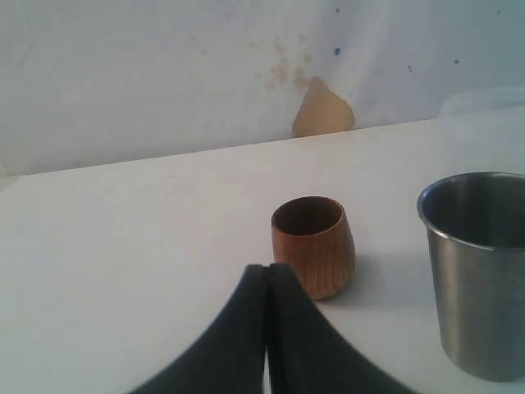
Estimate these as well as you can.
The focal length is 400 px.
Give me the depth of the brown cup at pixel (312,240). Approx. 320mm
Does the brown cup at pixel (312,240) stretch wider than 30mm? True or false? True
